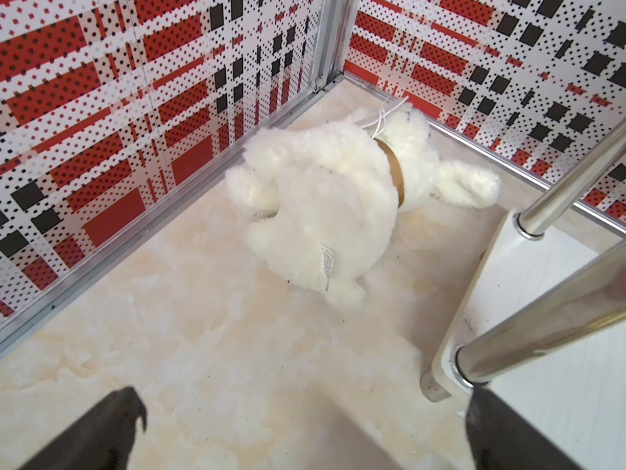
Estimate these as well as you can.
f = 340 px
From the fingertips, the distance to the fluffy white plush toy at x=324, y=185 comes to 19 centimetres.
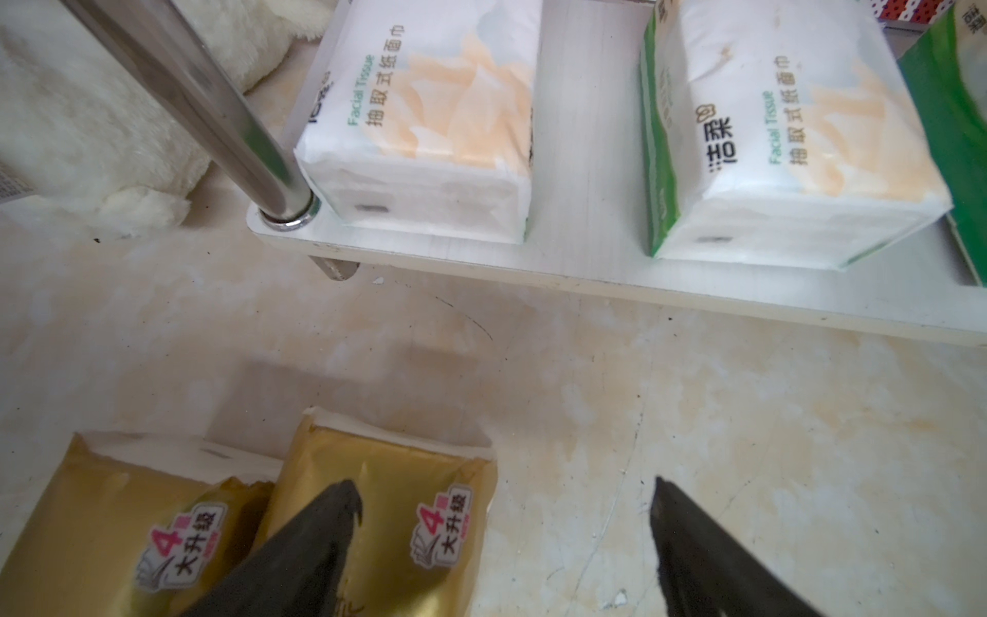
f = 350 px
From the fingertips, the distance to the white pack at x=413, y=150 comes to 11 centimetres.
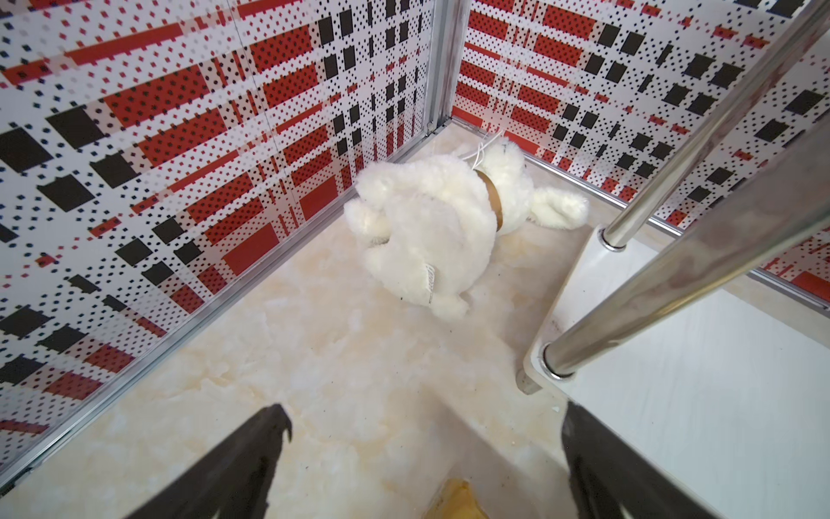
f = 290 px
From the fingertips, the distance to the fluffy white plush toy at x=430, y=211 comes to 18 centimetres.
